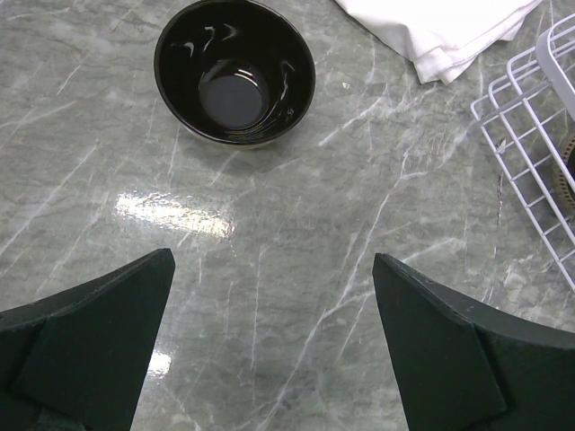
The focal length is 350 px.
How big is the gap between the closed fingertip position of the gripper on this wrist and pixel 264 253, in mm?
145

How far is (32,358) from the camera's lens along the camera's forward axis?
6.9cm

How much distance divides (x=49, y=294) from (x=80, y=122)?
0.440ft

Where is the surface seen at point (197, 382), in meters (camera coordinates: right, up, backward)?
(-0.069, -0.127, -0.269)

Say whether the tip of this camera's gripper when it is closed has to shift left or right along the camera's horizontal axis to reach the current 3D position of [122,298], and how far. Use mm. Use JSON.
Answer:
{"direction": "left", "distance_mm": 44}

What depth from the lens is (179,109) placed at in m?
0.241

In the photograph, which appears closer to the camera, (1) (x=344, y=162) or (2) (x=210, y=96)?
(2) (x=210, y=96)

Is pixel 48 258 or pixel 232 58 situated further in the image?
pixel 232 58

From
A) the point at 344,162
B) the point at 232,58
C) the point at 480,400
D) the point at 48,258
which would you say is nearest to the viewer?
the point at 480,400

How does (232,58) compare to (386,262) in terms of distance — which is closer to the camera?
(386,262)

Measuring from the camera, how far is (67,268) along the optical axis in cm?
26.1

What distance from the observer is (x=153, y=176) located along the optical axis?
0.283 m

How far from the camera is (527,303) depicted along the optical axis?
341mm

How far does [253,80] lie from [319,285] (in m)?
0.183

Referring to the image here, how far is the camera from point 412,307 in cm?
10.4

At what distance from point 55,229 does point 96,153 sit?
66 millimetres

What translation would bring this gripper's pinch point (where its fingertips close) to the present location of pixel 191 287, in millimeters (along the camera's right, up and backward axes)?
(-69, -38, -129)

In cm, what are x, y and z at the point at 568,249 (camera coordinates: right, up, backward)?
(29.3, -3.3, -36.1)

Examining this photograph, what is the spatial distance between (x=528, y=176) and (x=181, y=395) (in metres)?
0.389

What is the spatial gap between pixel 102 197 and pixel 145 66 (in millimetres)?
117

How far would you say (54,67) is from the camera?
0.279 m

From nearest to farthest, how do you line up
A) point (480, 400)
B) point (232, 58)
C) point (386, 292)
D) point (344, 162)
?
point (480, 400)
point (386, 292)
point (232, 58)
point (344, 162)

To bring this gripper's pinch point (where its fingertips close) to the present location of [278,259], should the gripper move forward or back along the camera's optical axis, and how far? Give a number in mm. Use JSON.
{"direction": "forward", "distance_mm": 146}

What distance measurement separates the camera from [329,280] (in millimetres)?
302

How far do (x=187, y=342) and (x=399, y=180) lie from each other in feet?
0.765

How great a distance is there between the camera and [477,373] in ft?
0.224

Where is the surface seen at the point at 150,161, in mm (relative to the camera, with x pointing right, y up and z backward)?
(-110, 46, -285)
